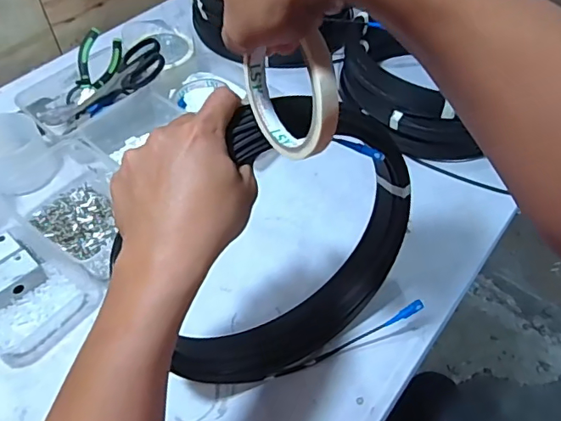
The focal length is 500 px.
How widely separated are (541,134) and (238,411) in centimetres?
39.6

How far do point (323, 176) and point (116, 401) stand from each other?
463 mm

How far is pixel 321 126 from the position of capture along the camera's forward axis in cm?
29.0

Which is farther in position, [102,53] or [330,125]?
[102,53]

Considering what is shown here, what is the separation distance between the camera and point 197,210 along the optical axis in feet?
1.017

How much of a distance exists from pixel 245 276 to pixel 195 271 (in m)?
0.298

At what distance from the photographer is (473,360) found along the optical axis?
4.024 feet

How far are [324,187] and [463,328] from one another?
79.4 centimetres

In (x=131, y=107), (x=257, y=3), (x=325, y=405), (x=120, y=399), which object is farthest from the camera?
(x=131, y=107)

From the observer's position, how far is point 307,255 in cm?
60.9

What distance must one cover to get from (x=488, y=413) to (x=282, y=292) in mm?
864

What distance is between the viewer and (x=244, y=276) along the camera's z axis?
1.964 feet

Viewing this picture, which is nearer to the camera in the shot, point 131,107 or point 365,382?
point 365,382

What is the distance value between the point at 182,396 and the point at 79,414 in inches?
9.77

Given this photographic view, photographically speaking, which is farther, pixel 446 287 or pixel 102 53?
pixel 102 53

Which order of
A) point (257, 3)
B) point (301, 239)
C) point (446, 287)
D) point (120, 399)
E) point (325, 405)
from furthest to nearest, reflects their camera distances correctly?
point (301, 239) → point (446, 287) → point (325, 405) → point (120, 399) → point (257, 3)

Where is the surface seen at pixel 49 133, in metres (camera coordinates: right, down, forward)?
(-0.313, -0.105, 0.700)

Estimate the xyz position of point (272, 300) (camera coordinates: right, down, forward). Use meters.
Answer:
(-0.008, 0.104, 0.577)

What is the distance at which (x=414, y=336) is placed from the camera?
0.534 metres

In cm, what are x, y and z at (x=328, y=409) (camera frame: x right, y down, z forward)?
(4.8, 19.9, 49.5)

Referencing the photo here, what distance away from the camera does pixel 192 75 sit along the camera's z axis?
75.0 cm

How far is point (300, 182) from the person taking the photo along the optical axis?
68.8 cm

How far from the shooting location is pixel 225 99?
0.354 m
